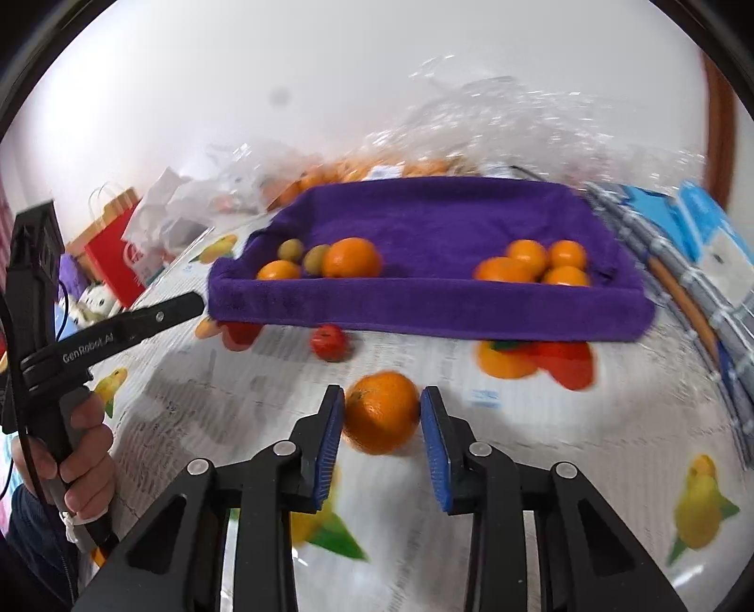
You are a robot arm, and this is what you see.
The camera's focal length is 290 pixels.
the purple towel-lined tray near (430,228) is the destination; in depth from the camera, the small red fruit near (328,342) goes farther
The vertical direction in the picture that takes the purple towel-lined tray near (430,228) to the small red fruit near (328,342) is down.
